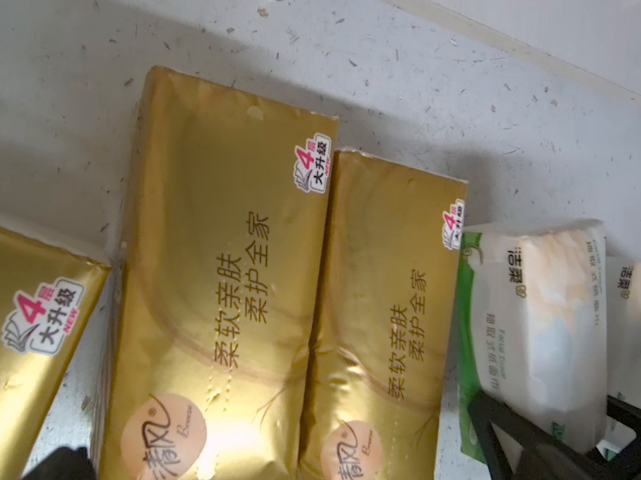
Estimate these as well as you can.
1. How far into the scene is the spot at column 124, row 56, counting from the camera? Use a full sentence.
Seen from the camera, the spot at column 124, row 56 lies at a depth of 21.8cm.
2. What's the camera depth reading for the gold tissue boxes seen at column 221, row 290? Use a full sentence.
The scene depth at the gold tissue boxes seen at column 221, row 290 is 17.2cm.
3. How far is the gold tissue boxes seen at column 221, row 290 from the spot at column 394, row 260? Use a full sentence.
As the crow flies, the gold tissue boxes seen at column 221, row 290 to the spot at column 394, row 260 is 8.5cm.
4. Estimate the camera's range to the spot at column 373, row 246. Use a full sentence.
From the lens, the spot at column 373, row 246 is about 21.0cm away.
